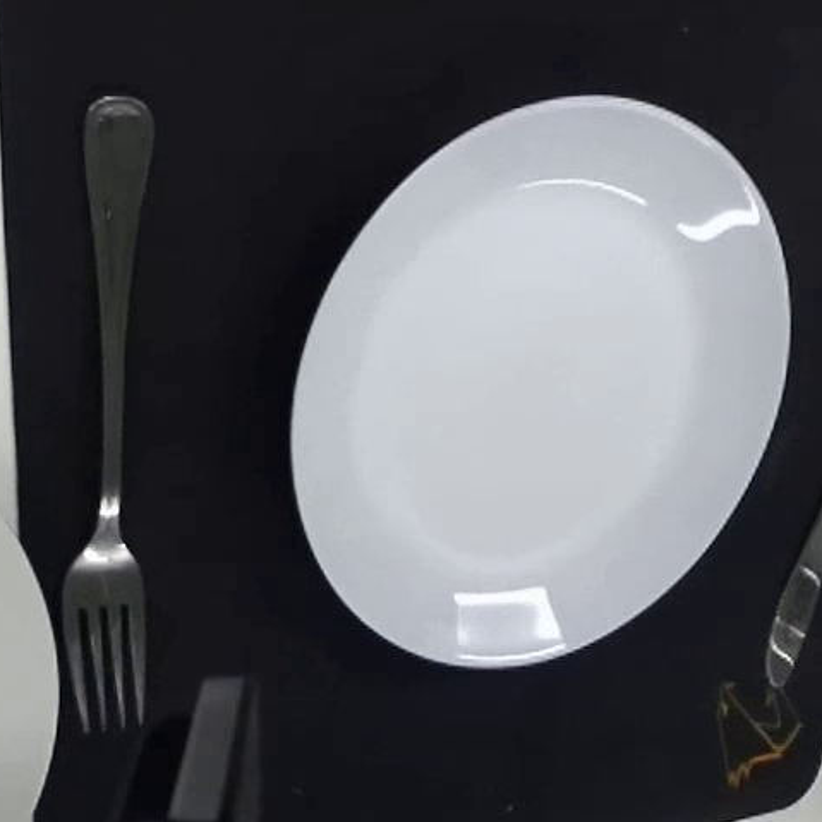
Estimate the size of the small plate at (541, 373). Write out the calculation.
Actual span ≈ 18.8 cm
Opposite edges: (381, 636), (700, 127)
Span in pixels = √((700 − 381)² + (636 − 127)²) = 601 px
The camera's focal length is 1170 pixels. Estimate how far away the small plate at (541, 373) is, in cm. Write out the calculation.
Distance = focal length × actual span / span in pixels = 1170 × 18.8 / 601 = 36.6 cm
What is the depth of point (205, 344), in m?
0.343
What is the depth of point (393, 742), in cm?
44.0
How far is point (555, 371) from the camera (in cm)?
39.5
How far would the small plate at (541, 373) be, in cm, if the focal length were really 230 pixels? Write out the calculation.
Distance = focal length × actual span / span in pixels = 230 × 18.8 / 601 = 7.2 cm
